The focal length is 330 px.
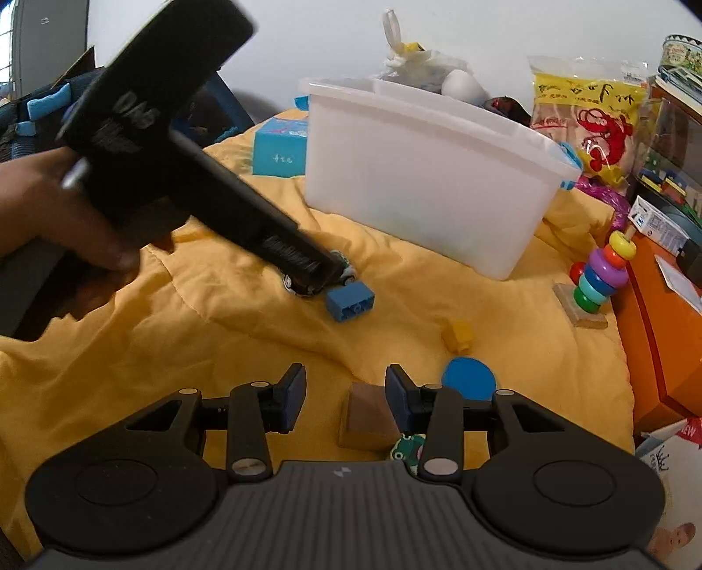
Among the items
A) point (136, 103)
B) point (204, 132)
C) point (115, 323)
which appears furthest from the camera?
point (204, 132)

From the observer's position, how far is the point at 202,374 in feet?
0.607

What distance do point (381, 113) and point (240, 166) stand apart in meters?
0.224

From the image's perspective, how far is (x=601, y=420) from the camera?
0.183 meters

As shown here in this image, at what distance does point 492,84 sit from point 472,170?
535 mm

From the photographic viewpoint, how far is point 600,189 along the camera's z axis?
1.328ft

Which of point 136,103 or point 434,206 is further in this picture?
point 434,206

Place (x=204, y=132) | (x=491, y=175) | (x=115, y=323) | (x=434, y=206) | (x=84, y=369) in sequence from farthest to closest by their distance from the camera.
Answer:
(x=204, y=132) → (x=434, y=206) → (x=491, y=175) → (x=115, y=323) → (x=84, y=369)

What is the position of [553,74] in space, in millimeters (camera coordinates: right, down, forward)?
(432, -461, 463)

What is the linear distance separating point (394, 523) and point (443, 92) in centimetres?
72.1

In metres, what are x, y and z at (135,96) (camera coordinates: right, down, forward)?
(-0.070, -0.065, 0.076)

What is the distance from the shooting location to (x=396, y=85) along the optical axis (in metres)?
0.362

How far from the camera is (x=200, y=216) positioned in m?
0.122

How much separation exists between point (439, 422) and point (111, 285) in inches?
5.76

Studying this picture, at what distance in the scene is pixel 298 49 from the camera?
0.748 meters

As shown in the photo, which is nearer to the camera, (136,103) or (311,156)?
(136,103)

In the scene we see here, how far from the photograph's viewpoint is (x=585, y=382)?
0.216 m

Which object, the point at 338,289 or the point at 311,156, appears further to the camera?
the point at 311,156

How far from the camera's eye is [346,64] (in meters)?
0.720

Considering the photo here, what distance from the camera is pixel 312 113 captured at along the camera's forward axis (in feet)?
0.912

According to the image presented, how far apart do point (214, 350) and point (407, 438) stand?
0.131m

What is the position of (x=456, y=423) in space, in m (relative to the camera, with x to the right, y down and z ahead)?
(0.027, 0.032, 0.075)

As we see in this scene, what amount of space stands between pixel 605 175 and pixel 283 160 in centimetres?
50.6
